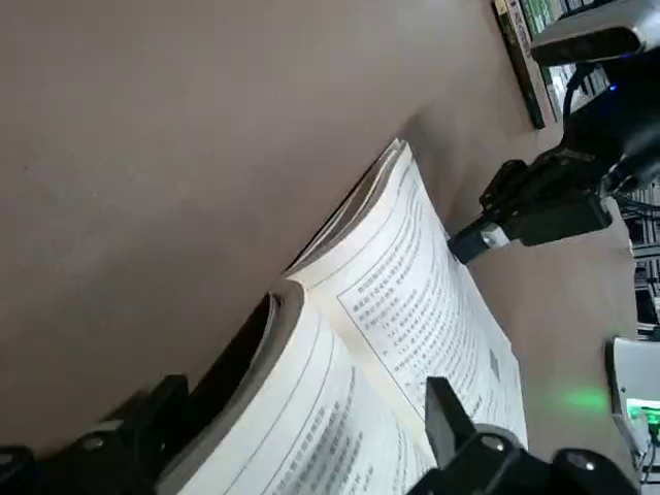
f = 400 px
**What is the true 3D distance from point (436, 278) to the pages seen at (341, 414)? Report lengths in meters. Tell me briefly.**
About 0.119 m apart.

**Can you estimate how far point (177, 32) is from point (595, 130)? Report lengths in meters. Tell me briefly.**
approx 0.274 m

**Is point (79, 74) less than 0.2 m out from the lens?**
yes

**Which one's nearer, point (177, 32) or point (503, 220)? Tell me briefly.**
That would be point (177, 32).

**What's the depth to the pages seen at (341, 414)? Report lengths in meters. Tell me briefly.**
0.166 m from the camera.

